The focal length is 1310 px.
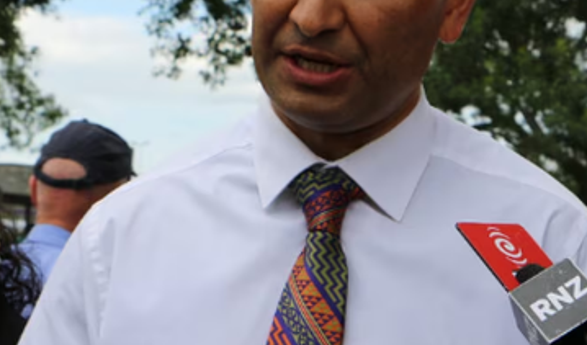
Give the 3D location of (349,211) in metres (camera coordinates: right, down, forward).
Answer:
(0.09, 0.06, 2.15)

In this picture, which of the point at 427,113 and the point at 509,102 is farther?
the point at 509,102

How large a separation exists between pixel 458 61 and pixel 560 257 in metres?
15.7

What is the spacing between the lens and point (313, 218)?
2096 mm

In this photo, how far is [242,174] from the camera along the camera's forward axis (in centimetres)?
220

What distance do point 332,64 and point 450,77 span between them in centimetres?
1531

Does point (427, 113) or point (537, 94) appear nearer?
point (427, 113)

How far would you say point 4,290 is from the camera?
131 inches

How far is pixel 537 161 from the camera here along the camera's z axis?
17387 mm

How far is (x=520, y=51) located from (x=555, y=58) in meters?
0.54

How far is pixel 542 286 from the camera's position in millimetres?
1547

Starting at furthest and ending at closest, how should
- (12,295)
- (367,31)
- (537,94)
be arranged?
(537,94)
(12,295)
(367,31)

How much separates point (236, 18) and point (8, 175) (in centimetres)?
644

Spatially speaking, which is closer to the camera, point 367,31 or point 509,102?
point 367,31

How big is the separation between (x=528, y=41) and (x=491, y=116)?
1.57 m

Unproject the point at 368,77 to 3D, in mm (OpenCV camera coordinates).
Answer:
(120, -151, 2081)

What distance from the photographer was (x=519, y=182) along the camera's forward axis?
2.17m

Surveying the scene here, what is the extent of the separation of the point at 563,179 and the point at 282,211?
1651 cm

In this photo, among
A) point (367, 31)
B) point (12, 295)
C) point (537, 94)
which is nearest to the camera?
point (367, 31)

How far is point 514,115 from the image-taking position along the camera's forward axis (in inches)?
690

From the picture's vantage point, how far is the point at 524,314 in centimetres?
153

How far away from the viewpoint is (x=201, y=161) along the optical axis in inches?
88.2

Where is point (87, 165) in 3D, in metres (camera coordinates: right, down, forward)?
(-0.86, -0.03, 5.46)
